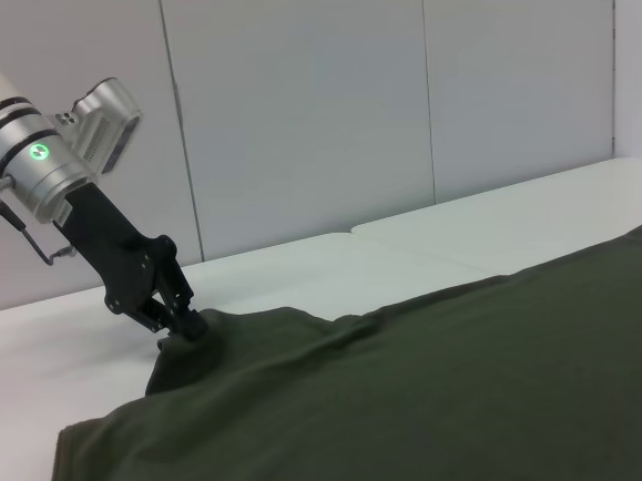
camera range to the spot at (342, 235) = 92.4 cm
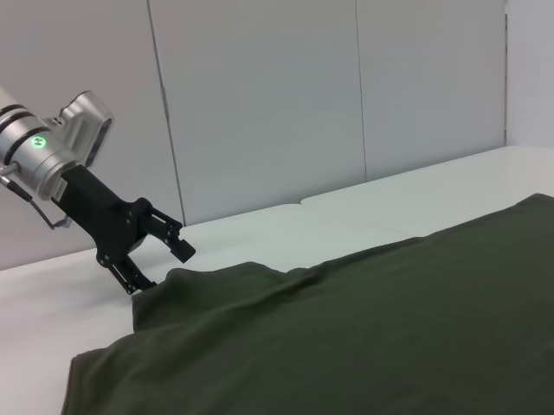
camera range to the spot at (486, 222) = 70.7 cm
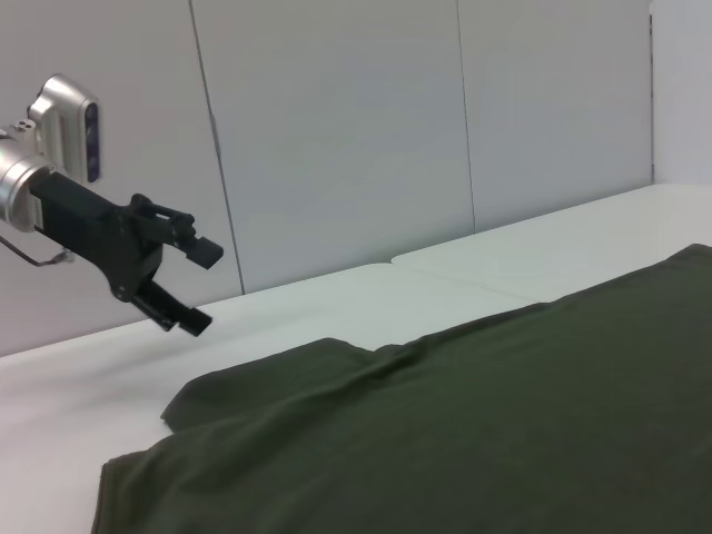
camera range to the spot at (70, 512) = 41.7 cm
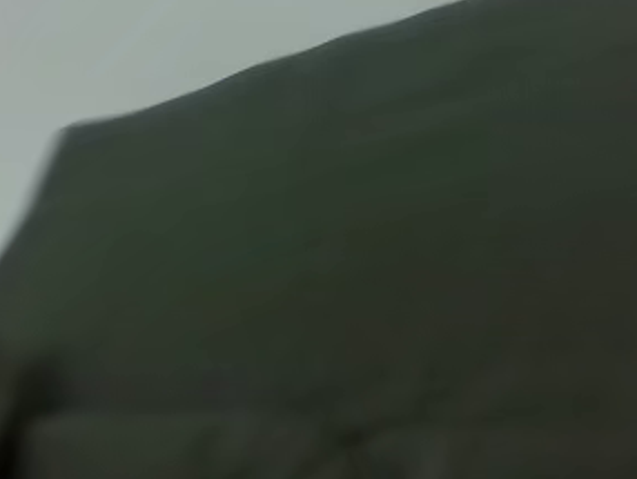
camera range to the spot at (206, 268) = 53.1 cm
